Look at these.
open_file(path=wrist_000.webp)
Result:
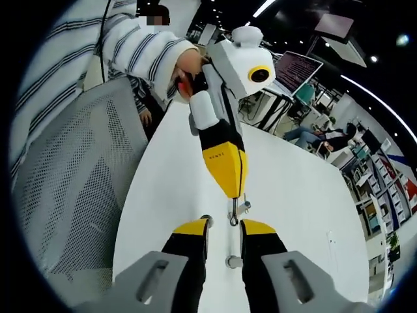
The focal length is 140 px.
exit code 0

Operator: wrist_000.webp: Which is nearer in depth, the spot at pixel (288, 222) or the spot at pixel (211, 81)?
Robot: spot at pixel (211, 81)
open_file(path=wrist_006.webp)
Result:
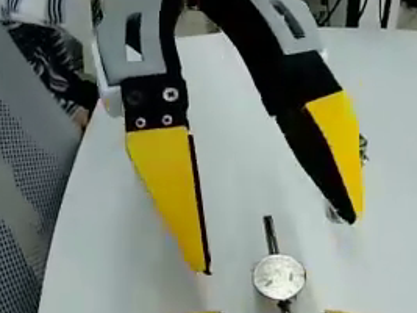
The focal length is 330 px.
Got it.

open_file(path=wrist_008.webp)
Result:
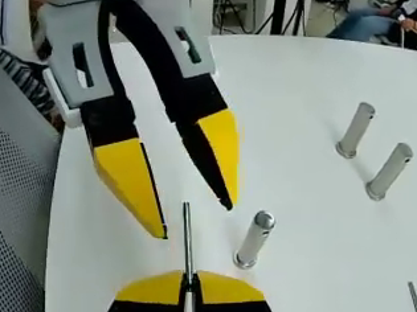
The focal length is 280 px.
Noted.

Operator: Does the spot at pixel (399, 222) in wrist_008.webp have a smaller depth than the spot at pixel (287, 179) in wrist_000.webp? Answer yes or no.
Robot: yes
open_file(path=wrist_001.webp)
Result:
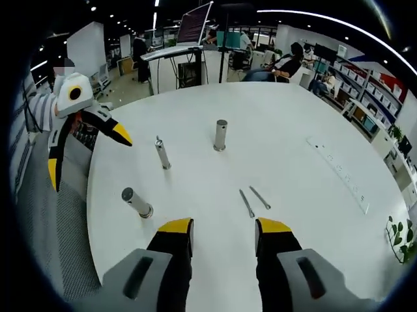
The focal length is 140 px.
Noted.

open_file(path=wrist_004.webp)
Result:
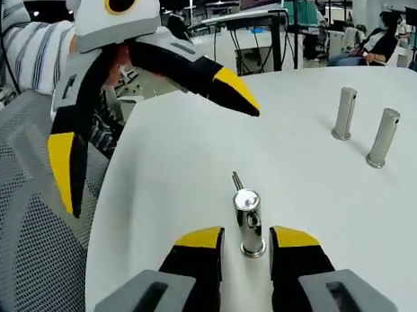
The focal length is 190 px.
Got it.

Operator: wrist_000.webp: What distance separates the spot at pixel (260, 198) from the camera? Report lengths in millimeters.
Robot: 313
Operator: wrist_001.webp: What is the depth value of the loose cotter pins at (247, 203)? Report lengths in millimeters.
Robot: 211
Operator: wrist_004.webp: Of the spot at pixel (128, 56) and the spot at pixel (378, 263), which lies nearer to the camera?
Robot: spot at pixel (378, 263)
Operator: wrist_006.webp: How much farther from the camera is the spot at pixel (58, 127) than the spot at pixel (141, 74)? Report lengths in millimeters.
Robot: 187
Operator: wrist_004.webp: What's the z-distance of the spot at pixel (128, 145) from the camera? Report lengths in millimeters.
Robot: 280
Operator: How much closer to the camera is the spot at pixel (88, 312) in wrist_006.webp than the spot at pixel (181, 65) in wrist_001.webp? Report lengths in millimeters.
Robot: 1454
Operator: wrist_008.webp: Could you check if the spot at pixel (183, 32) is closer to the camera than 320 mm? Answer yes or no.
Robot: yes
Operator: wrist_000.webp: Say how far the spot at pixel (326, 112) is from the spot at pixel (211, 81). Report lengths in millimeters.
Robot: 6072
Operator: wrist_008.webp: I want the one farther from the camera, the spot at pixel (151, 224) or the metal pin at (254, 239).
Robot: metal pin at (254, 239)
